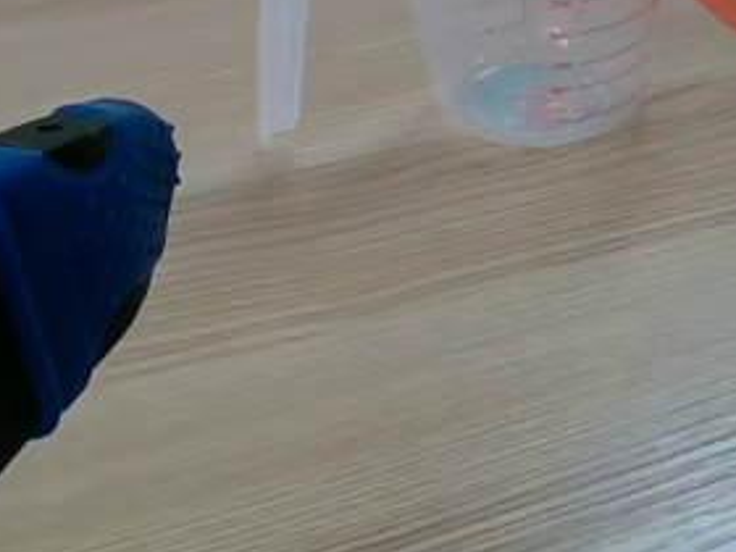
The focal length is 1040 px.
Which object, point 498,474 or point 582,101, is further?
point 582,101

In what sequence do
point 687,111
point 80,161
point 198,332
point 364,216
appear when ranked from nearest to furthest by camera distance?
point 80,161, point 198,332, point 364,216, point 687,111

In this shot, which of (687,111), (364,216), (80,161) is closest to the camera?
(80,161)

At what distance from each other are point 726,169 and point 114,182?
0.255 meters

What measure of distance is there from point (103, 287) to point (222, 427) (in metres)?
0.159

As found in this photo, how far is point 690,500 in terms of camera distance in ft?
0.736

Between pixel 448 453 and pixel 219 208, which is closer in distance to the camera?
pixel 448 453

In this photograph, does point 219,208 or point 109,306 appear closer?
point 109,306

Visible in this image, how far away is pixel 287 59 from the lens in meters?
0.336

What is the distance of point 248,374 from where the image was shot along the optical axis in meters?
0.272

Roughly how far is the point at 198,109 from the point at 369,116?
65 millimetres

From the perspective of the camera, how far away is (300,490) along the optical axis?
24.1 cm

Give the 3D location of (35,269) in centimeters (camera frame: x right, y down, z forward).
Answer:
(-2.9, -0.1, 9.5)

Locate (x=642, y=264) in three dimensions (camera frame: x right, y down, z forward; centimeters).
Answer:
(7.7, -0.3, 28.6)

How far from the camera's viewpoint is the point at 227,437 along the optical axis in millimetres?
256

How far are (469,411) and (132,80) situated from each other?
21.9cm

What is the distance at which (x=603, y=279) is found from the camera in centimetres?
28.4

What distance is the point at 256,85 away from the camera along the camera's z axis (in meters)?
0.394

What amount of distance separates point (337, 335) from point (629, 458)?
0.085 meters

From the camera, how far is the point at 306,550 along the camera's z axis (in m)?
0.228

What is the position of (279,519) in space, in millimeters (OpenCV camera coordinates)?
(-18, 53, 236)

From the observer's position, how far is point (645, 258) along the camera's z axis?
288 mm
